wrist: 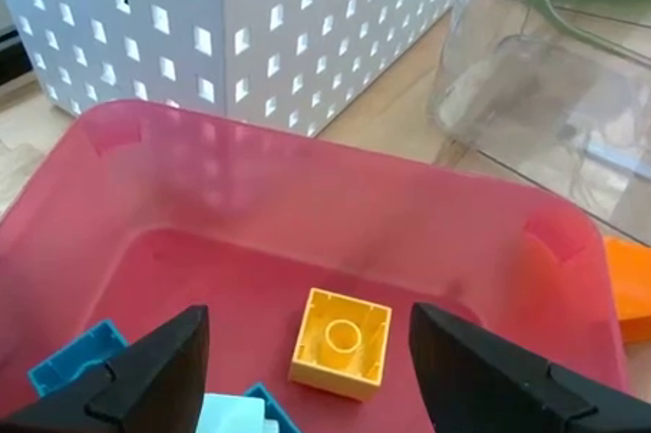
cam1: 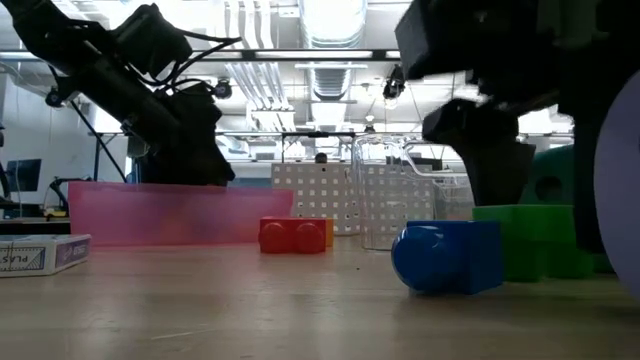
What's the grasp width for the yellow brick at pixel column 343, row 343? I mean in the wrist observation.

0.032 metres

